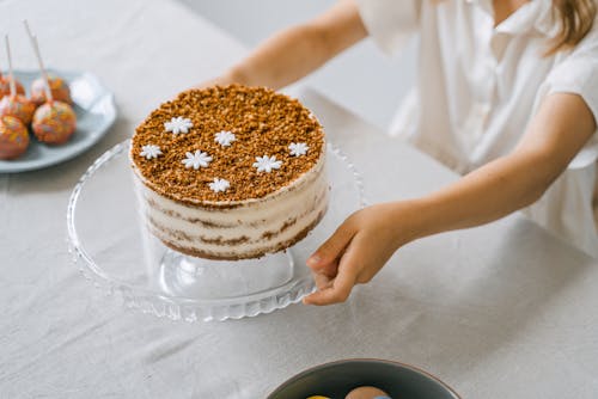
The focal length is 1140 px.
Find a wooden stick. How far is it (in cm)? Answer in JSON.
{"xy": [40, 61], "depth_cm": 123.2}
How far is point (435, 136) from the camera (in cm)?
157.5
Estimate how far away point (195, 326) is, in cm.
110.9
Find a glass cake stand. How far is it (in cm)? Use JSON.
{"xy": [177, 272], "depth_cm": 113.9}
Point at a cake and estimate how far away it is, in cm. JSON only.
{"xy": [231, 171], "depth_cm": 107.4}
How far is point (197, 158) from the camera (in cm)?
108.2
